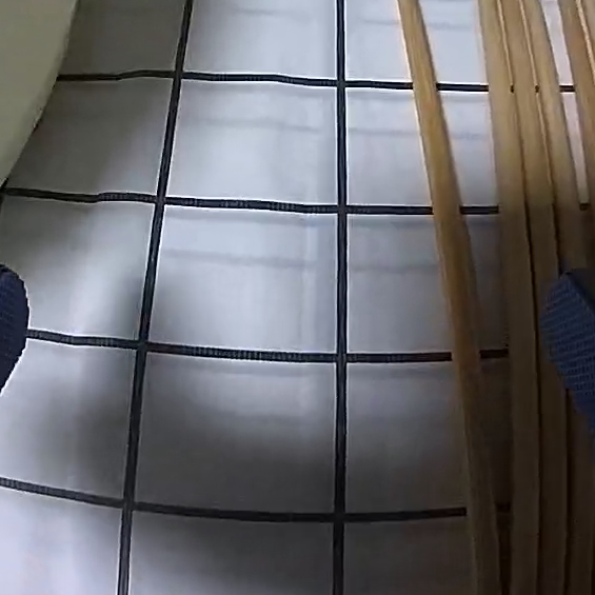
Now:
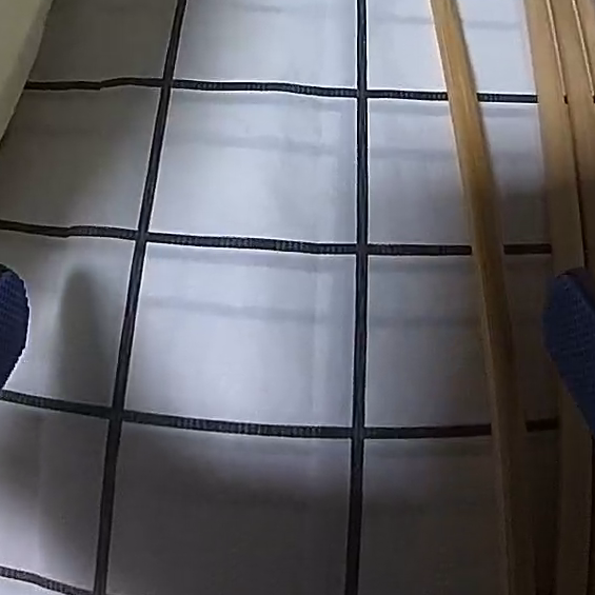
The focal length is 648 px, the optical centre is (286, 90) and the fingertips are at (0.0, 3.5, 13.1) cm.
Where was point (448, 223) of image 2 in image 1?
[413, 189]
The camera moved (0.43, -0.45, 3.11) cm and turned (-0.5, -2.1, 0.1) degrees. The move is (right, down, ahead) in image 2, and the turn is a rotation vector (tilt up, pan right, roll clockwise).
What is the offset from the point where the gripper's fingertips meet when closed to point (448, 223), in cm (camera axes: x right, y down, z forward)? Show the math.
Match in image 1: (413, 189)
Lens distortion: too large to triangulate
Depth by eye ~ 13.6 cm
Right of the camera = (x - centre x) * depth / focal length = (448 - 286) * 13.6 / 648 = 3.4 cm
Down from the camera = (y - centre y) * depth / focal length = (223 - 90) * 13.6 / 648 = 2.8 cm
Offset = (right, down, depth) - fingertips = (3.4, 2.8, 13.6) - (0.0, 3.5, 13.1) = (3.4, -0.7, 0.5) cm
Would closing now pinch that exact spot? maybe
